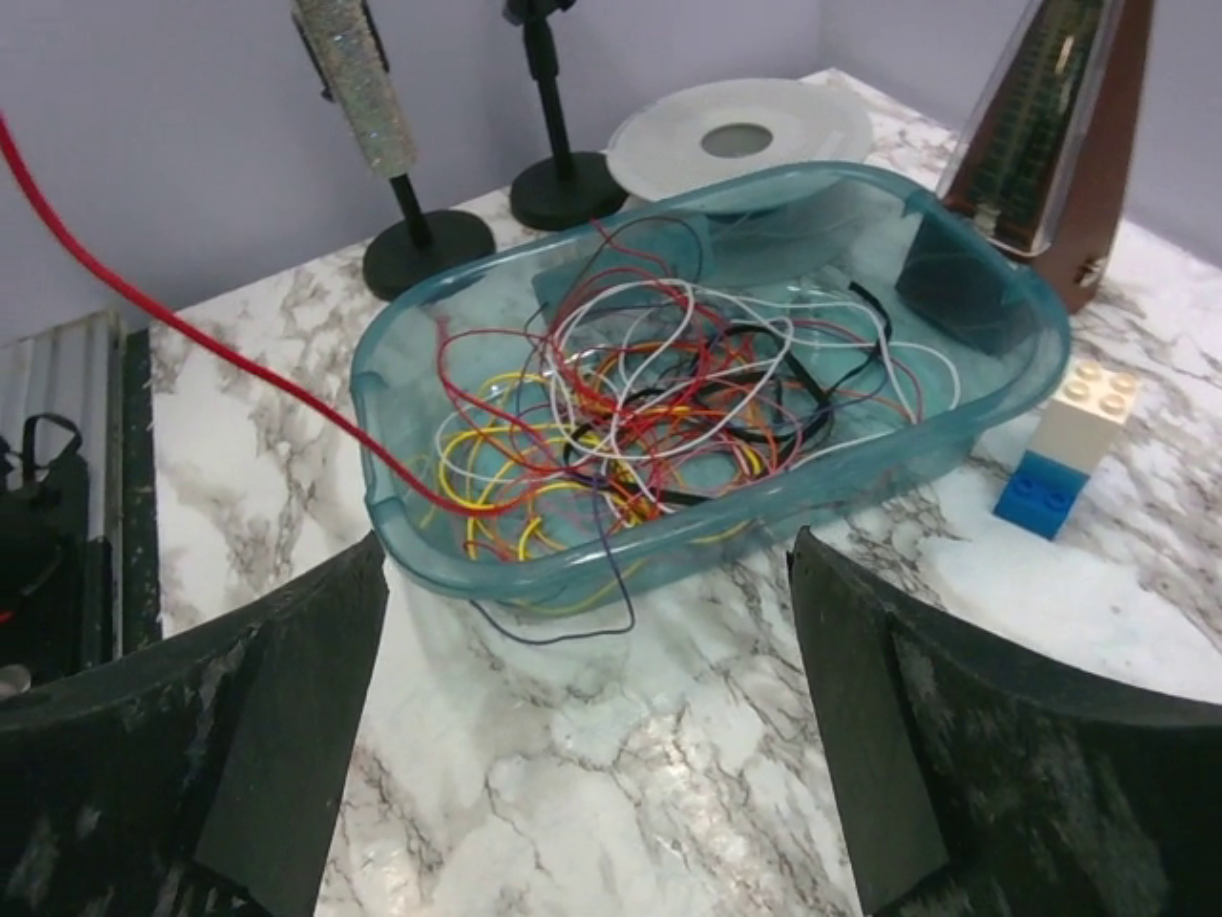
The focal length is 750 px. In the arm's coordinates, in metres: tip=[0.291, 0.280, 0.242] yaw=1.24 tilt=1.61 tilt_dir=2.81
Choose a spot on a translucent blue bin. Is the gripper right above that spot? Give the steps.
Translucent blue bin: pixel (791, 234)
Spot straight below the gripper: (663, 868)
Gap right in the picture ≈ 0.113 m
Gap up in the picture ≈ 0.389 m
Picture right, in the arm's axes = (cos(yaw), sin(yaw)) = (cos(1.24), sin(1.24)) = (0.325, 0.946)
Picture up, in the arm's axes = (-sin(yaw), cos(yaw)) = (-0.946, 0.325)
Move = gap right · picture right + gap up · picture up = 0.113 · (0.325, 0.946) + 0.389 · (-0.946, 0.325) = (-0.331, 0.233) m
Target = tip + move = (0.291, 0.280) + (-0.331, 0.233) = (-0.040, 0.513) m
Length of the move = √((-0.331)² + 0.233²) = 0.405 m
Lined up (within 0.02 m)? 0.405 ≥ 0.02, so no
